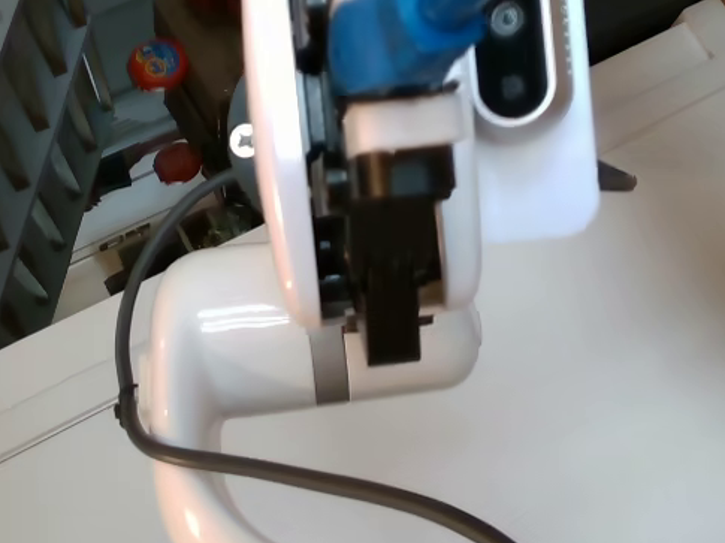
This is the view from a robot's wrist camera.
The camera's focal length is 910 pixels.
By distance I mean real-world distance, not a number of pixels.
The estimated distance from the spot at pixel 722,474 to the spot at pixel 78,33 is 3.37 metres.
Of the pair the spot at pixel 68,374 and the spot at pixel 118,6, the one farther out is the spot at pixel 118,6.
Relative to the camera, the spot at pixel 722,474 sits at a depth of 1.64 metres.
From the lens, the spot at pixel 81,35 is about 4.03 metres away.
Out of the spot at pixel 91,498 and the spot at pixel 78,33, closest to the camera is the spot at pixel 91,498.
